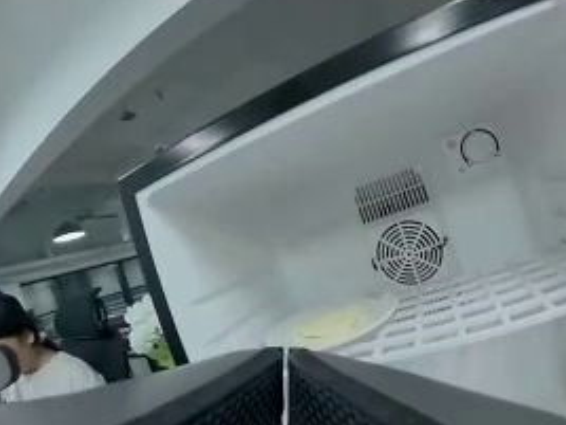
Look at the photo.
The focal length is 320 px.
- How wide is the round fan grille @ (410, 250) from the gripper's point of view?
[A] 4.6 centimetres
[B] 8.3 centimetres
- B
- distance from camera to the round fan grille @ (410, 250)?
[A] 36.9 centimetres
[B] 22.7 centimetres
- A
